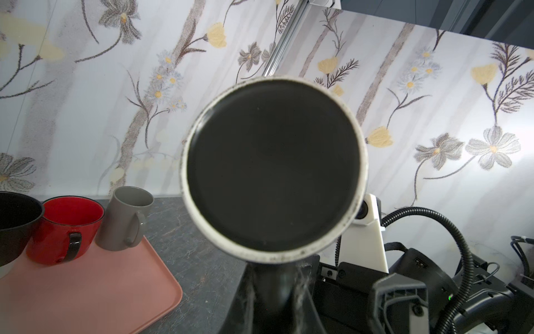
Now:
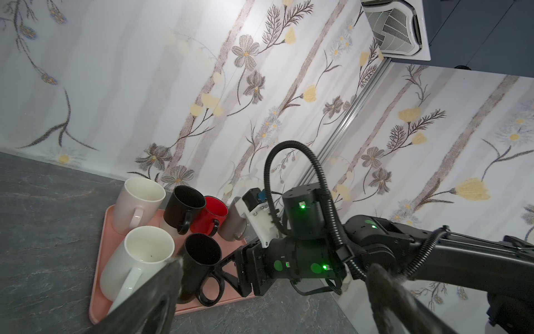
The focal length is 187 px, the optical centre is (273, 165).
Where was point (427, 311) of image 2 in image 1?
on the gripper
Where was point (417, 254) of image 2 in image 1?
moved
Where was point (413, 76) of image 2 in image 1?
[330, 21]
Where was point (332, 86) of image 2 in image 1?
[245, 28]
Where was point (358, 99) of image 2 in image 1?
[278, 48]
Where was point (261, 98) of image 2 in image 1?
[138, 35]
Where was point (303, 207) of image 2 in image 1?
moved
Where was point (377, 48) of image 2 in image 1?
out of view
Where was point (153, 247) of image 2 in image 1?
out of view
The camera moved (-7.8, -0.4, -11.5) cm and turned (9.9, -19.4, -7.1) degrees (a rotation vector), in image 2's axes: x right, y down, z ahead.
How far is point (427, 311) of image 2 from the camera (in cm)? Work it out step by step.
Same point in image 1: it moves with the camera, so can't triangulate
Depth ≈ 6.5 cm
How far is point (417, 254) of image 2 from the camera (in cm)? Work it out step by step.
Same point in image 1: it moved, so can't triangulate
Depth ≈ 23.2 cm
